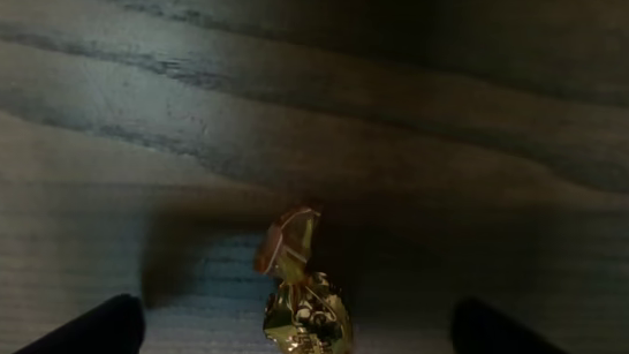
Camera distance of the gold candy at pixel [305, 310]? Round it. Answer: It's about 9cm away.
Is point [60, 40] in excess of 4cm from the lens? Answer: Yes
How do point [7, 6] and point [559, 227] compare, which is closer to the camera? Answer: It looks like point [7, 6] is nearer.
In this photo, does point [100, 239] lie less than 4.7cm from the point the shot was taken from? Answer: No
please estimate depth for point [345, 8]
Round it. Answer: I'd say 8cm.
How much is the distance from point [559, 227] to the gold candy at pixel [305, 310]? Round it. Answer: roughly 7cm
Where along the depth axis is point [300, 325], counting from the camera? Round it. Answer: 8cm or so.
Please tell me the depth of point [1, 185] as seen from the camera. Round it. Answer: 9cm, roughly.
